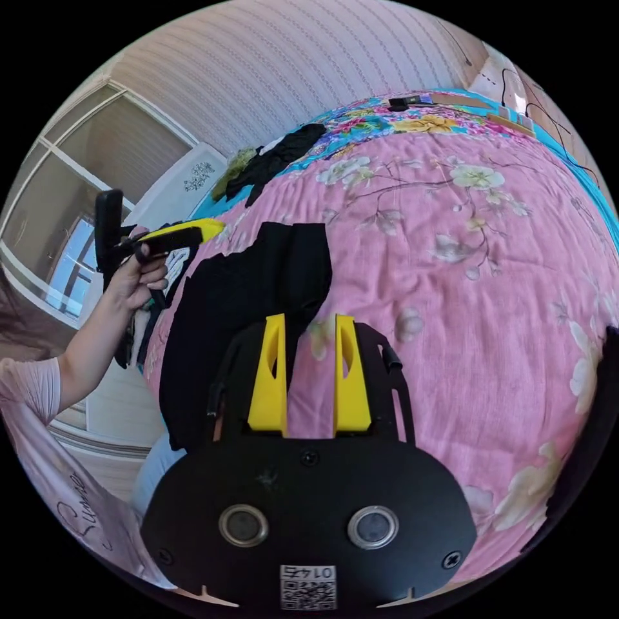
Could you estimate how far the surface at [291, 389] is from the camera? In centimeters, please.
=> ~21 cm
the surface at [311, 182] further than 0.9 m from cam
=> no
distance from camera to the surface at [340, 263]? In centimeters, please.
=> ~25 cm
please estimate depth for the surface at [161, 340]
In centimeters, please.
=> ~56 cm
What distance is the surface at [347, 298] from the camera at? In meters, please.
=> ~0.22 m
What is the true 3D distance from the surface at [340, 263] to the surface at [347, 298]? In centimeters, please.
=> ~6 cm
